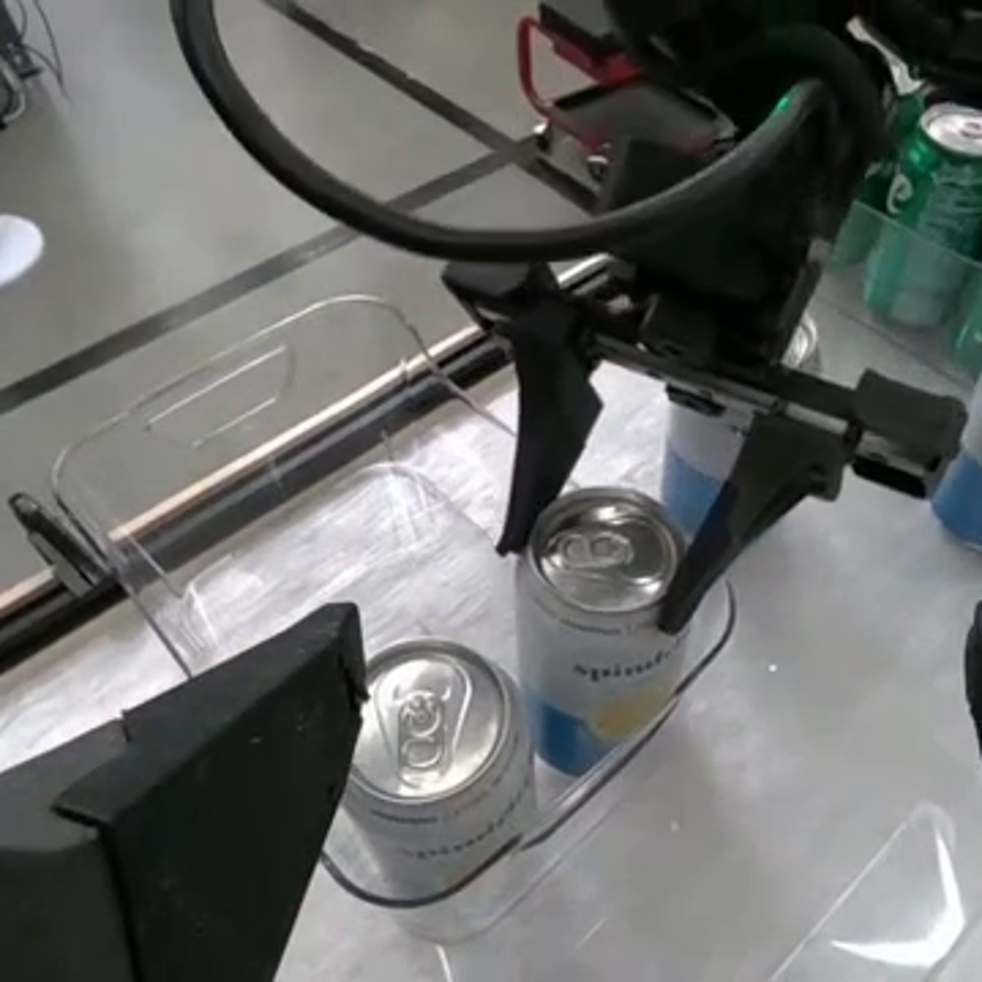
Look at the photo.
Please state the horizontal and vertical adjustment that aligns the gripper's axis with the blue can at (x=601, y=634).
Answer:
left: 0.6 cm / down: 8.7 cm
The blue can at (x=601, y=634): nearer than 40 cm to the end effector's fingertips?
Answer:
yep
